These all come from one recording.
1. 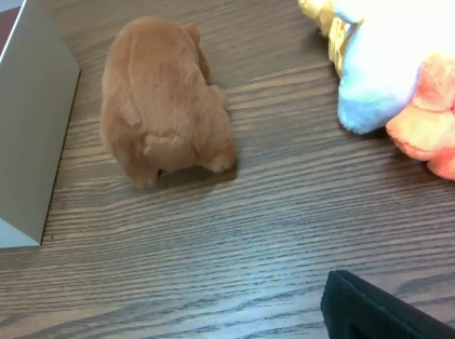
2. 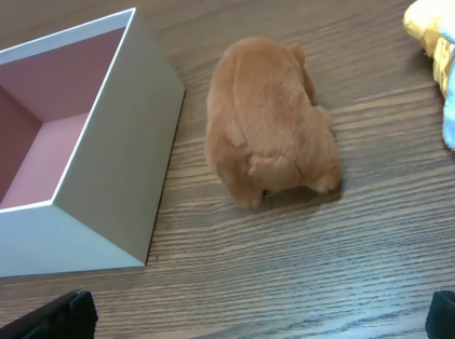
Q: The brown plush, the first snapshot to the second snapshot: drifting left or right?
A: right
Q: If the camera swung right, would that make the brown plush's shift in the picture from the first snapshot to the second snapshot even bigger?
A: no
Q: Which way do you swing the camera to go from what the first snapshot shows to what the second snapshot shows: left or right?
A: left
